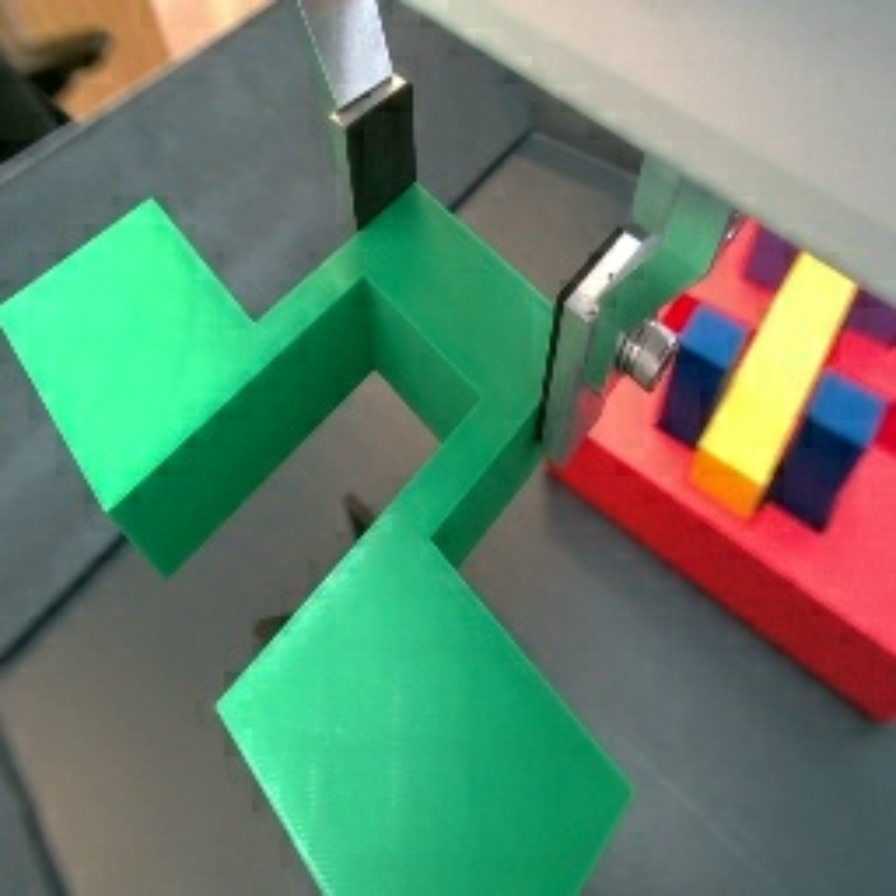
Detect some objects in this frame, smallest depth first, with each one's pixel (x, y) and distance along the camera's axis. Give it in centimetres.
blue block: [841, 421]; 27.5 cm
red block: [827, 600]; 28.9 cm
yellow block: [743, 442]; 30.9 cm
blue block: [712, 341]; 30.9 cm
red block: [887, 435]; 36.0 cm
purple block: [869, 316]; 36.3 cm
purple block: [771, 257]; 38.9 cm
red block: [677, 313]; 41.5 cm

